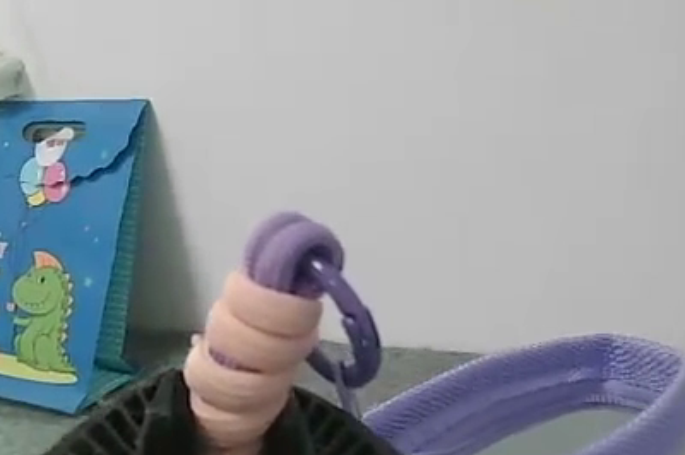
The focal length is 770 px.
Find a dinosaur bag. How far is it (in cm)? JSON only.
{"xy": [47, 245], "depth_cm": 67.4}
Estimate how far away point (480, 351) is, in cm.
59.5
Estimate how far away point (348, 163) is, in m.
0.591
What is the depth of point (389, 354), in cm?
61.5
